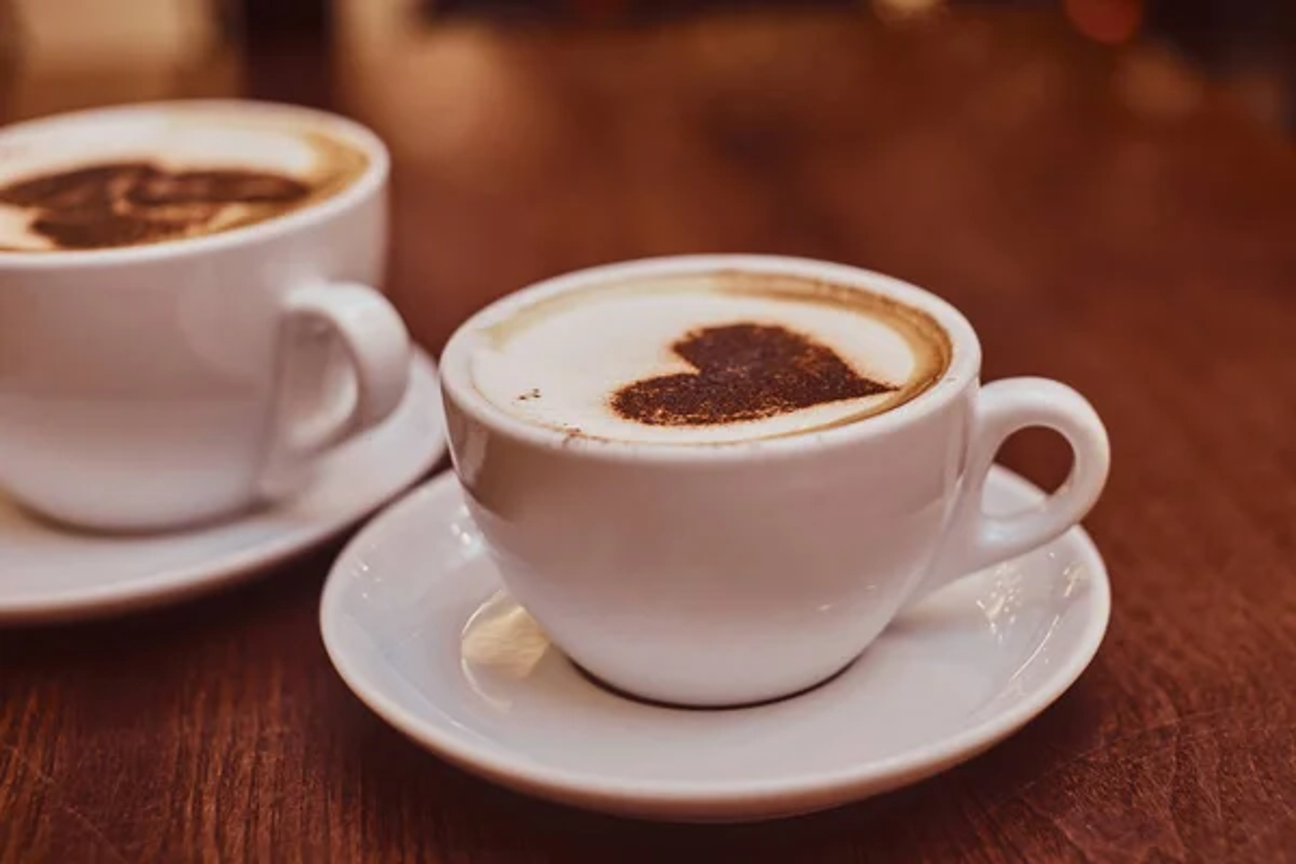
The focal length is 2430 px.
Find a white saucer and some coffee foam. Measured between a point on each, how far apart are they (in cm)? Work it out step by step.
White saucer: pixel (696, 761), depth ≈ 43.1 cm
Coffee foam: pixel (679, 331), depth ≈ 48.1 cm
Difference across the image ≈ 7.8 cm
Depth difference = 48.1 - 43.1 = 5.0 cm
Total distance = √(difference across the image² + depth difference²) = √(7.8² + 5.0²) = 9.3 cm
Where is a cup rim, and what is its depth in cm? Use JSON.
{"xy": [709, 450], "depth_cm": 41.4}
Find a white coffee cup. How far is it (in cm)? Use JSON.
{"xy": [752, 515], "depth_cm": 41.8}
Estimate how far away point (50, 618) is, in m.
0.49
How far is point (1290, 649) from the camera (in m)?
0.47
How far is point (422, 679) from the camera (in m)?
0.46
